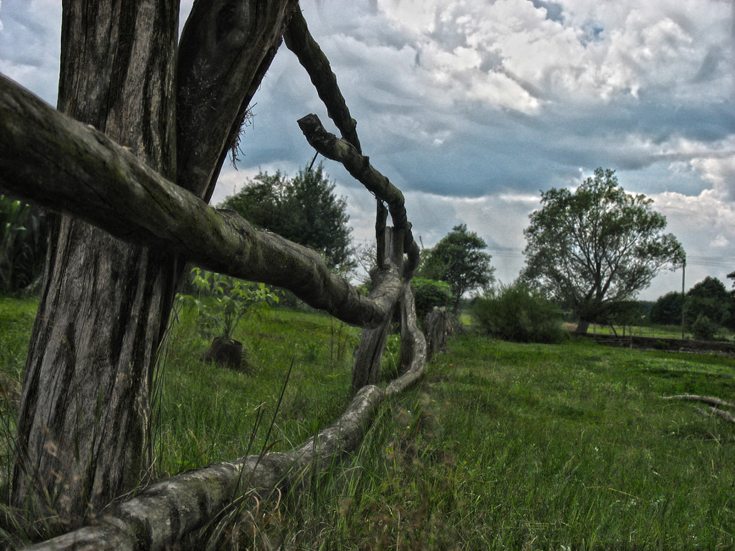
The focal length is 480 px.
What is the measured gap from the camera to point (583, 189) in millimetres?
38062

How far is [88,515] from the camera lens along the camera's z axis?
133 centimetres

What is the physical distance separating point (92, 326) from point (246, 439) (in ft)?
4.85

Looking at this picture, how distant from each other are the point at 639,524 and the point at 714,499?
146 cm

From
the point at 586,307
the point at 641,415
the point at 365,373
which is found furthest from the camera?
the point at 586,307

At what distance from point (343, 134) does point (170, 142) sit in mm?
1863

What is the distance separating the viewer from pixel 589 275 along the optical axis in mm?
37219

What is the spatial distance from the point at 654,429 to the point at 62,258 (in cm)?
636

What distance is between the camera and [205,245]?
1229 mm

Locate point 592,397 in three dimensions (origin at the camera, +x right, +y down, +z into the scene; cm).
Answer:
(340, 184, 722)

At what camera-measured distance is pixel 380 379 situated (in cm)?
569

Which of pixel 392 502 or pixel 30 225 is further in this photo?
pixel 30 225

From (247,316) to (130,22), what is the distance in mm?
5724

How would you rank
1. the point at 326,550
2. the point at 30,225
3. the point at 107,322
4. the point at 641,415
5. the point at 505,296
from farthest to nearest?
the point at 505,296 → the point at 30,225 → the point at 641,415 → the point at 326,550 → the point at 107,322

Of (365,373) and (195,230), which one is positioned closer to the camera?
(195,230)

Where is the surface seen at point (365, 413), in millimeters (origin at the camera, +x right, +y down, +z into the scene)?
(-11, 848, 2928)

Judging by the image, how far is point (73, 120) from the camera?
0.86 meters

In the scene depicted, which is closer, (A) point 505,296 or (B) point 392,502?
(B) point 392,502

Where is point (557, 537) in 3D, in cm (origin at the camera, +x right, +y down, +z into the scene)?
(85, 117, 213)

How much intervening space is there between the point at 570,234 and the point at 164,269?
4058 cm

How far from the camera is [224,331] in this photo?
6.52 m

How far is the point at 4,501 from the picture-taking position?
1.42 metres

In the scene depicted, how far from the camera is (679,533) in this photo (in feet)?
7.91
